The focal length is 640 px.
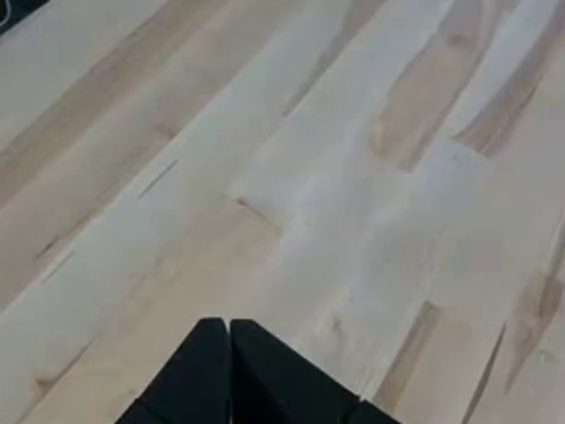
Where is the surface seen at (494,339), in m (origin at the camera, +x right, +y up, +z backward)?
(0.115, -0.071, -0.373)

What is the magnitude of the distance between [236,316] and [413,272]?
0.11 m

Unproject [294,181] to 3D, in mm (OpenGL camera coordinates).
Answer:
(6, 19, -403)

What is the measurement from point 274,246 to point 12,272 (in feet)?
0.47

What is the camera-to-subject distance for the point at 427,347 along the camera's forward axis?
1.178 feet

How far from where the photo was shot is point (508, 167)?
0.46 metres

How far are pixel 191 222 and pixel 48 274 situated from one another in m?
0.09

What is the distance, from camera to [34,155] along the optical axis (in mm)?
364

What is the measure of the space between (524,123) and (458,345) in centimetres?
19.7

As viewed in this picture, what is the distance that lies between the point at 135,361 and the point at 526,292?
23.2 cm

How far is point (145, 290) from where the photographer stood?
33.3 centimetres

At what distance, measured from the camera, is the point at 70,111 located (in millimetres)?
390

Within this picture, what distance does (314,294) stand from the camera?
359mm

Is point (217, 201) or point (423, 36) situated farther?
point (423, 36)

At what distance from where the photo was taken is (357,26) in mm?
510

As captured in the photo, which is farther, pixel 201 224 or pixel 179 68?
pixel 179 68

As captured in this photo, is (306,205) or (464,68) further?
(464,68)

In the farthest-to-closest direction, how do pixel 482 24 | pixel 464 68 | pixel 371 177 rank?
pixel 482 24, pixel 464 68, pixel 371 177

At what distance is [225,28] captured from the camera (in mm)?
472

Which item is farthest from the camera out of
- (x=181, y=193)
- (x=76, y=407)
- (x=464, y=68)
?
(x=464, y=68)

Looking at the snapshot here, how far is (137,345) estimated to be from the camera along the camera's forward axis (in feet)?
1.03

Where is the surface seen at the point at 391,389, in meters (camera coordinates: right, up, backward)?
(0.054, -0.091, -0.339)

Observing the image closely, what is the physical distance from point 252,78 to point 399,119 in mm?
103
